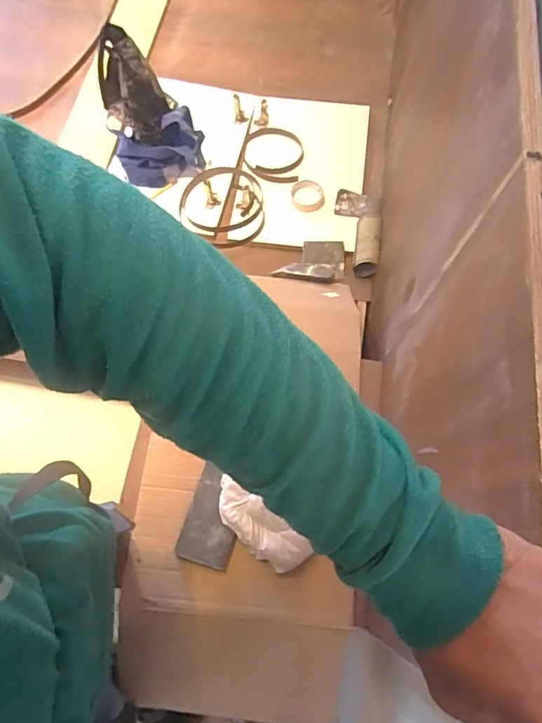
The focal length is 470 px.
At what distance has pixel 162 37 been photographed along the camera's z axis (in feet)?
4.899

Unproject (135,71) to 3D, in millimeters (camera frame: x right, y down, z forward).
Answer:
(-295, -633, 1030)

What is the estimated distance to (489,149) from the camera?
19.66 inches

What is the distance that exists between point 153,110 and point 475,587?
1.231 meters

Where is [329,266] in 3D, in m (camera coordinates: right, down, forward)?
(0.140, -0.229, 1.136)

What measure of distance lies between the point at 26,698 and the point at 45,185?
308 millimetres

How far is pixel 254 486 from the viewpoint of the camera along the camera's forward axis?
0.234m

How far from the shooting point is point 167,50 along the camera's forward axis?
58.45 inches

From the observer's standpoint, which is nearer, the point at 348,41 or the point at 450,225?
the point at 450,225

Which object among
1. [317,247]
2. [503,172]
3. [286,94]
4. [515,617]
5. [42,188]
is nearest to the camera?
[42,188]

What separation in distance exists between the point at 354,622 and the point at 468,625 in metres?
0.549

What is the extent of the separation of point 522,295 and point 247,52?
1355 millimetres

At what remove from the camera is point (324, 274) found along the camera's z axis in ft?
3.658

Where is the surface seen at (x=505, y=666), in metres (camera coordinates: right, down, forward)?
(0.107, 0.140, 0.218)

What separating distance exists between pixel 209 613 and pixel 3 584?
1.608 ft

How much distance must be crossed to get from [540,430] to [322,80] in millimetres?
1338

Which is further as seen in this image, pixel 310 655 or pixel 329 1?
pixel 329 1

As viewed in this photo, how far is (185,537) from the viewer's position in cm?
73.0

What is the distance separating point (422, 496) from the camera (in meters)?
0.233

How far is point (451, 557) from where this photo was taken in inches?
9.18

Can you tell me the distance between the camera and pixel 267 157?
4.088 ft

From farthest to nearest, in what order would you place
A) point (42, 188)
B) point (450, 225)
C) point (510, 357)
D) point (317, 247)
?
point (317, 247)
point (450, 225)
point (510, 357)
point (42, 188)

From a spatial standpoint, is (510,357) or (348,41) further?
(348,41)
